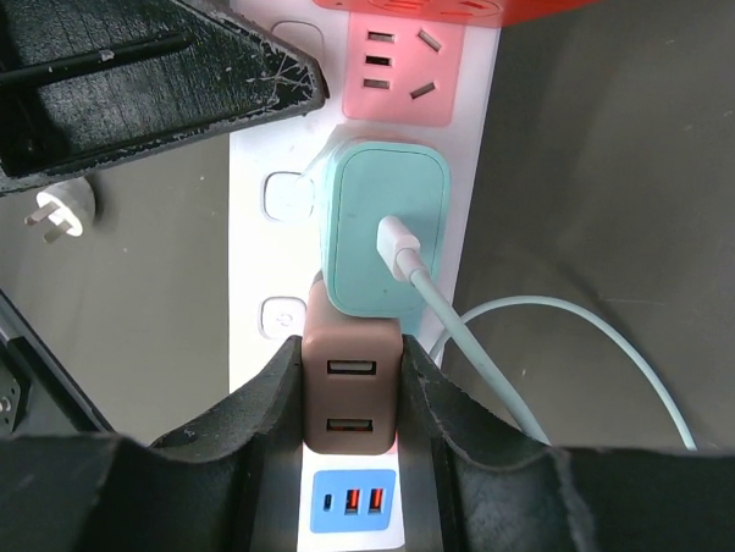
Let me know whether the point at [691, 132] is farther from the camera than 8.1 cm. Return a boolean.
true
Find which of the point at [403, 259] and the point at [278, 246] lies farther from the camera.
point at [278, 246]
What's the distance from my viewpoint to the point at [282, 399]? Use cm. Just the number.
9
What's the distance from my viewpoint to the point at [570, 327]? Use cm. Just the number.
18
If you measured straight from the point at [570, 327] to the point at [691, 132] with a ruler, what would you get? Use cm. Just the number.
8
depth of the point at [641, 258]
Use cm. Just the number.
17
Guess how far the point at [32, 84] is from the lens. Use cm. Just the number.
11
